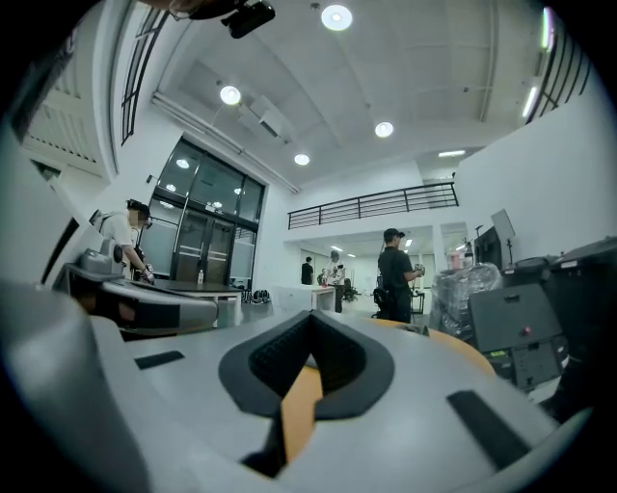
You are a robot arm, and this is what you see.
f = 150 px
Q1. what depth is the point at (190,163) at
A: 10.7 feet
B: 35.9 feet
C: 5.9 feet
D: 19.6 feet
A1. A

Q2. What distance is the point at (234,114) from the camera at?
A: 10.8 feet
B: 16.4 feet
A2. A

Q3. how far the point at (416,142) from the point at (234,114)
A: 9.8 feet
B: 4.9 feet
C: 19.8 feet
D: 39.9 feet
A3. C

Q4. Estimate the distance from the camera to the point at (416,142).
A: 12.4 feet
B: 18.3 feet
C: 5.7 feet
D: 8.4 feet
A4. A

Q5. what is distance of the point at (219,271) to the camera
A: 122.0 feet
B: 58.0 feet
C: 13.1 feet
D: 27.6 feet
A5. C

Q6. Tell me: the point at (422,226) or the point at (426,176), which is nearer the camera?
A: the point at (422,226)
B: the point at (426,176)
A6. A

